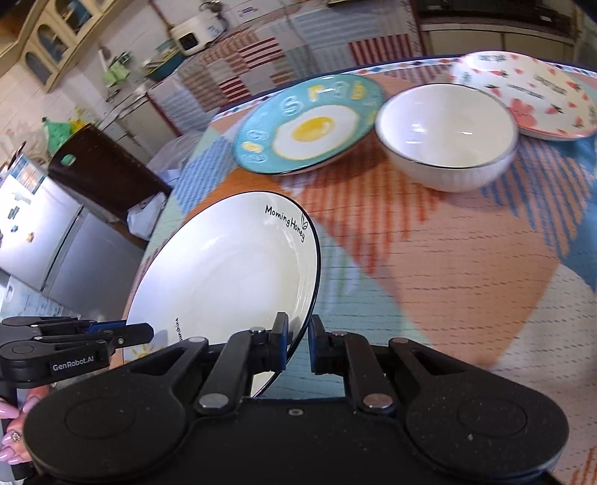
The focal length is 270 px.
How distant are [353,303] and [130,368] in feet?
0.557

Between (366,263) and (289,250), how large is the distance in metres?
0.067

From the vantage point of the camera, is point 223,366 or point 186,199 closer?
point 223,366

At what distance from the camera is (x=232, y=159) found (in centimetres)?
38.6

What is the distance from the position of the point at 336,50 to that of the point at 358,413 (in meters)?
1.251

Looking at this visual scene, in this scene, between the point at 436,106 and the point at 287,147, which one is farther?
the point at 287,147

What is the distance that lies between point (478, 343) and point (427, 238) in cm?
9.3

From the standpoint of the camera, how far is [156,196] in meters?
1.108

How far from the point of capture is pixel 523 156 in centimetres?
19.0

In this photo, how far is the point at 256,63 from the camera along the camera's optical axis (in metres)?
1.024

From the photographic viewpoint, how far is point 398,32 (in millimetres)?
764

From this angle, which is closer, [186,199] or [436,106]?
[436,106]

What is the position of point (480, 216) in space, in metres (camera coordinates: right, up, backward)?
(0.154, 0.035, -0.191)

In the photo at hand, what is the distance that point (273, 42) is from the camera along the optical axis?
0.916m

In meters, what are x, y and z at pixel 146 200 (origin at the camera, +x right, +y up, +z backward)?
(-0.683, 0.268, -1.146)

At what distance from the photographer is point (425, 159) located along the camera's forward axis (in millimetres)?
214

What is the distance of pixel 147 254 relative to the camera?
1.222 feet

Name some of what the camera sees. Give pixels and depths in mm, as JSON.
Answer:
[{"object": "tabletop", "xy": [429, 269], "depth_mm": 193}]
